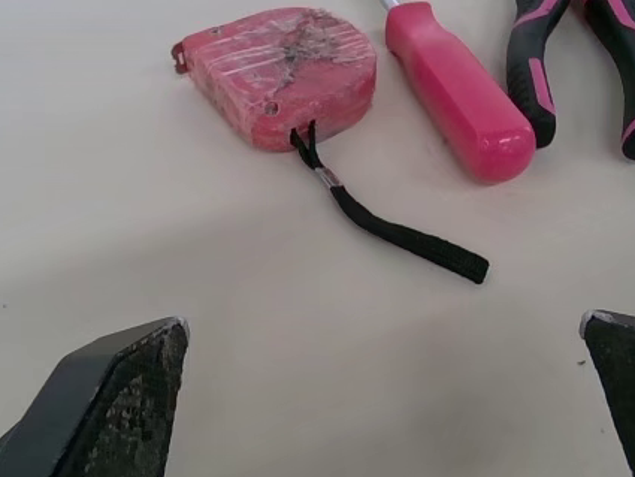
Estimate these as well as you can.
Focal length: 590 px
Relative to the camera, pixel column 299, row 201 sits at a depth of 17.5 cm.
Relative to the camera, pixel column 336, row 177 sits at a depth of 18.1 cm.
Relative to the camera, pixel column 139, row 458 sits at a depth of 7.7 cm.
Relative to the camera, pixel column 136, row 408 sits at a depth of 7.7 cm.
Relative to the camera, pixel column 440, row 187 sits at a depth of 17.8 cm.
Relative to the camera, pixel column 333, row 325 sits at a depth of 14.9 cm.
